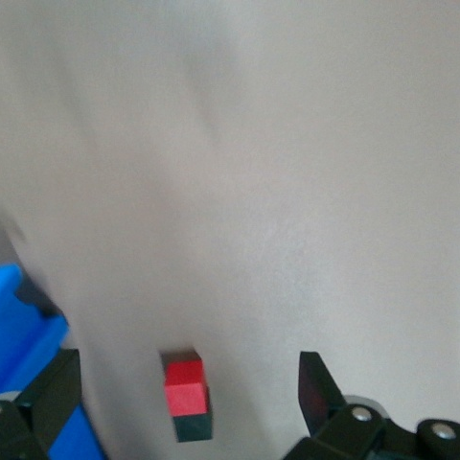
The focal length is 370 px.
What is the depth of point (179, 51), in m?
0.27
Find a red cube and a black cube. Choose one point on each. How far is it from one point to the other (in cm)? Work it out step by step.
Red cube: pixel (186, 385), depth ~ 31.4 cm
Black cube: pixel (193, 427), depth ~ 32.7 cm
Difference in the image plane ~ 4.3 cm
Depth difference = 32.7 - 31.4 = 1.3 cm
Straight-line distance = sqrt(difference in the image plane**2 + depth difference**2) = sqrt(4.3**2 + 1.3**2) = 4.5 cm
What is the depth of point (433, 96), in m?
0.28
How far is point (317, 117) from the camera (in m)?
0.28
